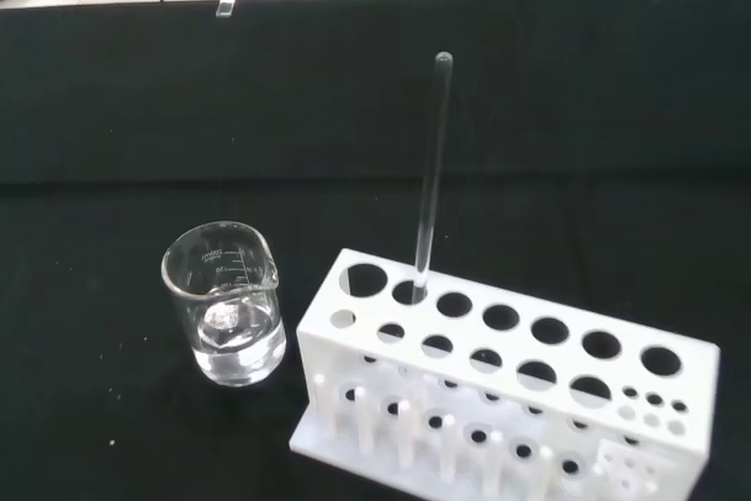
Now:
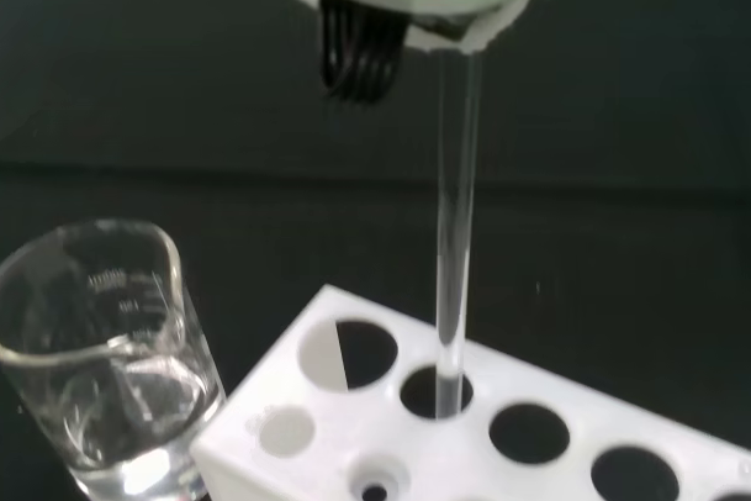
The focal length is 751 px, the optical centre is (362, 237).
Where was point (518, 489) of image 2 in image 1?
[452, 328]
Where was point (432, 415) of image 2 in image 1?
[410, 303]
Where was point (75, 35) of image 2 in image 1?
[82, 72]
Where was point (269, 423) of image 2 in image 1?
[332, 315]
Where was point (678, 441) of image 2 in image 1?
[519, 300]
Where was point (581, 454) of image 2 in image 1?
[477, 310]
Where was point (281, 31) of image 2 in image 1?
[245, 62]
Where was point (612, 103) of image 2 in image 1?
[483, 109]
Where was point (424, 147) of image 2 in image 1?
[366, 148]
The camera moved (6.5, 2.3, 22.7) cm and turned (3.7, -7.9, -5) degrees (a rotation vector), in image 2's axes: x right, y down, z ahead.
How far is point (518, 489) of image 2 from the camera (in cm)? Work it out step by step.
Match in image 1: (452, 328)
Lens distortion: small
Without the rotation = (452, 328) rotated by (-3.7, 7.9, 5) degrees = (550, 393)
Disparity in y = 393 - 489 = -96 px
Pixels from centre = 393 - 237 = 156 px
Depth = (focal length * move down - pixels from centre * move ahead) / disparity = (751 * 2.3 - 156 * 22.7) / (-96) = (1727.3 - 3541.2) / (-96) = -1813.9 / (-96) = 18.9 cm
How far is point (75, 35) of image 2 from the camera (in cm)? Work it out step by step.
Match in image 1: (82, 72)
Lens distortion: small
Without the rotation = (82, 72) rotated by (-3.7, 7.9, 5) degrees = (210, 109)
Disparity in x = 210 - 75 = 135 px
Pixels from centre = 210 - 362 = -152 px
Depth = (focal length * move right - pixels from centre * move ahead) / disparity = (751 * 6.5 - (-152) * 22.7) / 135 = (4881.5 - (-3450.4)) / 135 = 8331.9 / 135 = 61.7 cm
